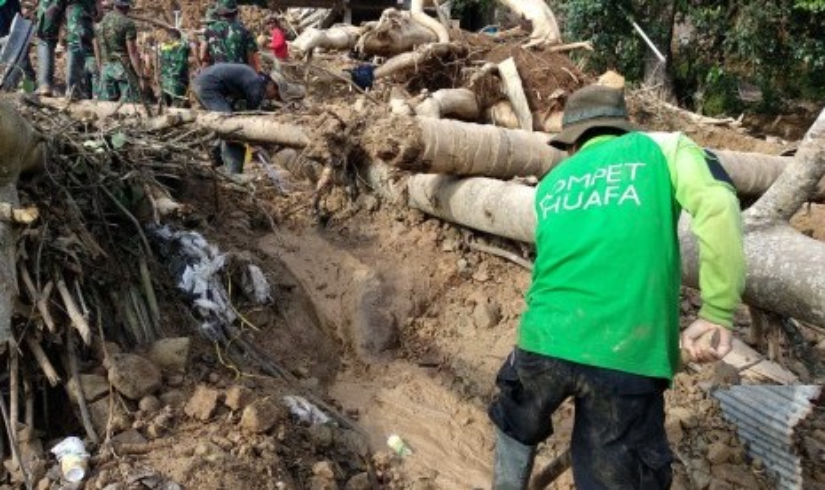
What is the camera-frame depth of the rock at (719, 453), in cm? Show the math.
Edge pixels: (706, 454), (733, 454)
Physical span parallel to the image plane ≈ 12.9 cm
Apparent span = 733 - 706 = 27 px
Focal length ≈ 820 px
Distance = focal length × physical span / apparent span = 820 × 12.9 / 27 = 391.8 cm
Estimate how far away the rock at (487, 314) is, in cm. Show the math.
Edge pixels: (472, 314), (501, 314)
Physical span parallel to the image plane ≈ 16.9 cm
Apparent span = 501 - 472 = 29 px
Distance = focal length × physical span / apparent span = 820 × 16.9 / 29 = 477.9 cm
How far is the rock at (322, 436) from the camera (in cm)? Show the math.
Edge pixels: (307, 434), (333, 434)
Physical span parallel to the image plane ≈ 11.4 cm
Apparent span = 333 - 307 = 26 px
Distance = focal length × physical span / apparent span = 820 × 11.4 / 26 = 359.5 cm
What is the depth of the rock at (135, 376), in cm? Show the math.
Edge pixels: (107, 376), (161, 376)
Physical span parallel to the image plane ≈ 21.7 cm
Apparent span = 161 - 107 = 54 px
Distance = focal length × physical span / apparent span = 820 × 21.7 / 54 = 329.5 cm
